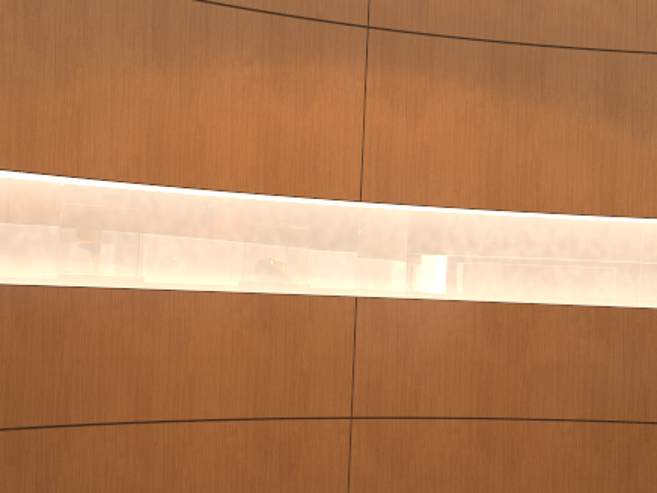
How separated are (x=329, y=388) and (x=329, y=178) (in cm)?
88

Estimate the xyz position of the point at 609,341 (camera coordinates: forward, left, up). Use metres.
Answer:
(5.88, -1.25, -0.42)

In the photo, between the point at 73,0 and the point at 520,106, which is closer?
the point at 73,0

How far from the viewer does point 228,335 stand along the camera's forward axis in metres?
5.47

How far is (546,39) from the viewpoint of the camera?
233 inches

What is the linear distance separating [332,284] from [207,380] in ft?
2.20

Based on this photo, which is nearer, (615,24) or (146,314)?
(146,314)

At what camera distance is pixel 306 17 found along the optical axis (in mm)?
5642

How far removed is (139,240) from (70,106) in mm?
572

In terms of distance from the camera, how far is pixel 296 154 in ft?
18.4

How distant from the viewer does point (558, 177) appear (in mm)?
5896

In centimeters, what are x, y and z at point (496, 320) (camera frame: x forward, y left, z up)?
(585, -74, -33)

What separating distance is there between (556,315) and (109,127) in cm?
210

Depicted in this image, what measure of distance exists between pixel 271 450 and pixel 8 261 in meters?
1.35

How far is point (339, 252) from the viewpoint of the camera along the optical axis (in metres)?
5.69

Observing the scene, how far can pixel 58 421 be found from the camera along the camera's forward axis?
16.6 ft

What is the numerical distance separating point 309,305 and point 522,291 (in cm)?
96

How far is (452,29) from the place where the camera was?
584cm

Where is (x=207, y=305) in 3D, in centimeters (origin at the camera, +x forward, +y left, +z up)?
(543, 48, -24)

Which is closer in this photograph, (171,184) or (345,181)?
(171,184)

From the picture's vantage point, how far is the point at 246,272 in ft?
18.1
